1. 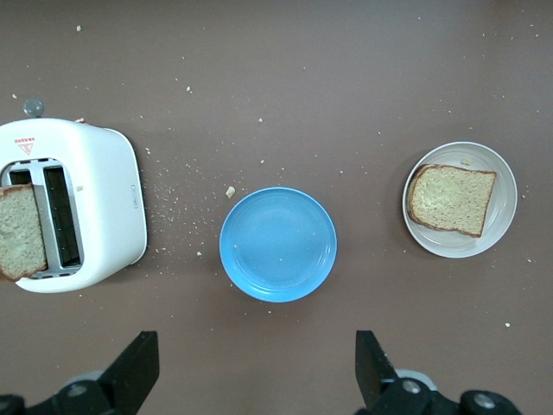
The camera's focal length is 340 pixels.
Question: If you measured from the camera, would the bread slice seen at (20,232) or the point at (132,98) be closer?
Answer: bread slice seen at (20,232)

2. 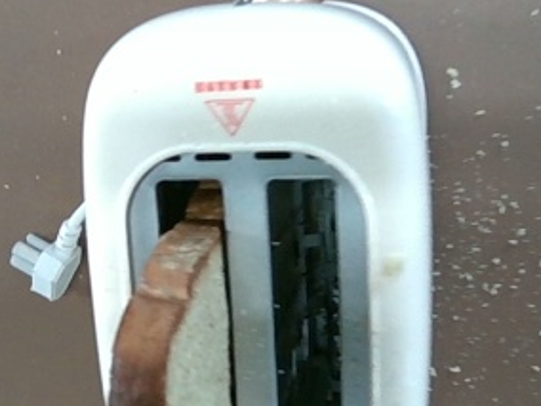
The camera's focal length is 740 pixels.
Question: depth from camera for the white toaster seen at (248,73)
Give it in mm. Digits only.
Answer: 252

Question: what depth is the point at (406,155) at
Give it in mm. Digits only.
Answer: 257

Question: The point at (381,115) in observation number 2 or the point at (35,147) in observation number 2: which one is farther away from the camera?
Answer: point at (35,147) in observation number 2

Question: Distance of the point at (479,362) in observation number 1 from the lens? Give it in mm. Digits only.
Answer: 621

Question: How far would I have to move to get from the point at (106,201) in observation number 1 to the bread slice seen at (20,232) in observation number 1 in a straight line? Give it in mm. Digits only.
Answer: 100

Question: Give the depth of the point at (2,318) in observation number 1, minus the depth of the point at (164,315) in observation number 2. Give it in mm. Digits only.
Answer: 371

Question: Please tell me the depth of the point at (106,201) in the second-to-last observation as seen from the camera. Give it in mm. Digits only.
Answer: 444

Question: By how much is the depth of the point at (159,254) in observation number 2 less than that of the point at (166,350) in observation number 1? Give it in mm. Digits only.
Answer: 359

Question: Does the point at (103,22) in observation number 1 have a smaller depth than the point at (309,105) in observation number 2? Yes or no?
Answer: no

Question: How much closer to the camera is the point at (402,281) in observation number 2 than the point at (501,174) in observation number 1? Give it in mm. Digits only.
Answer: 302

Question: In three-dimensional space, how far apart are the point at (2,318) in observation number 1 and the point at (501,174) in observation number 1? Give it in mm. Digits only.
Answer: 912

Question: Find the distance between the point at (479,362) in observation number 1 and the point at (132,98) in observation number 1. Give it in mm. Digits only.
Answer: 782

